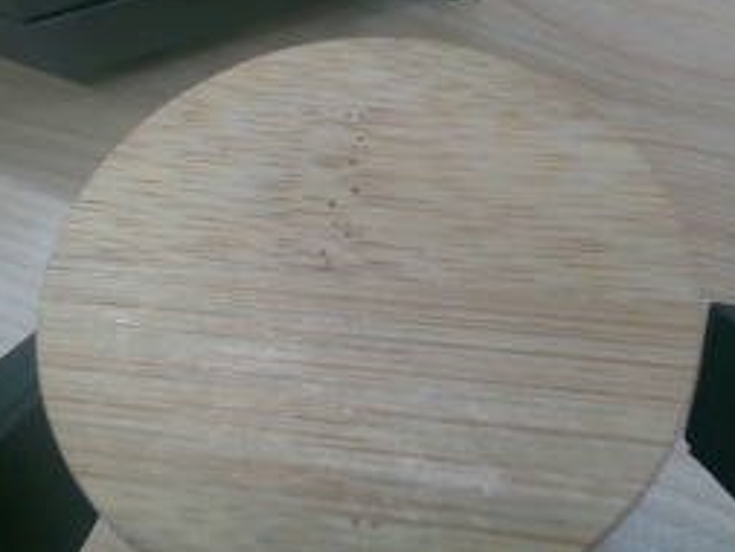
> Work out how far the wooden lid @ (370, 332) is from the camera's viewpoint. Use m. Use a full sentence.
From the viewpoint of this photo, the wooden lid @ (370, 332) is 0.059 meters away.
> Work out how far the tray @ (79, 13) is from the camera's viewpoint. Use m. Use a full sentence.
From the viewpoint of this photo, the tray @ (79, 13) is 0.167 meters away.
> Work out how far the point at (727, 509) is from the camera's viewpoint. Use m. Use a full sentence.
From the viewpoint of this photo, the point at (727, 509) is 0.125 meters away.
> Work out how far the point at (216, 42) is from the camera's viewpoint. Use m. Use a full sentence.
From the viewpoint of this photo, the point at (216, 42) is 0.199 meters away.
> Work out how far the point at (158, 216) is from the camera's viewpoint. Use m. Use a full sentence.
From the viewpoint of this photo, the point at (158, 216) is 0.066 meters away.
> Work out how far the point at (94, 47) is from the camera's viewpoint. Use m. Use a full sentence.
From the viewpoint of this photo, the point at (94, 47) is 0.177 meters away.
